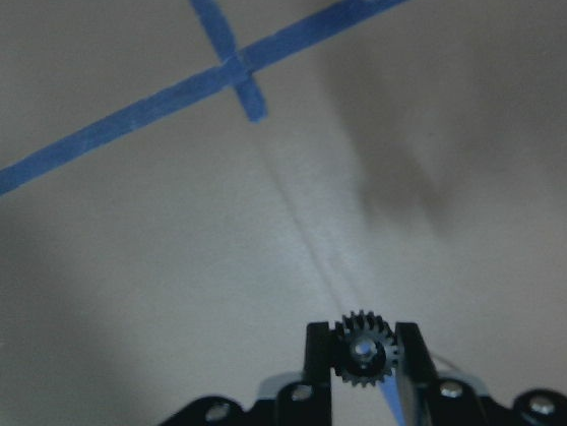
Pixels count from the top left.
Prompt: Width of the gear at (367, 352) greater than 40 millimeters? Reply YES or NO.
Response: NO.

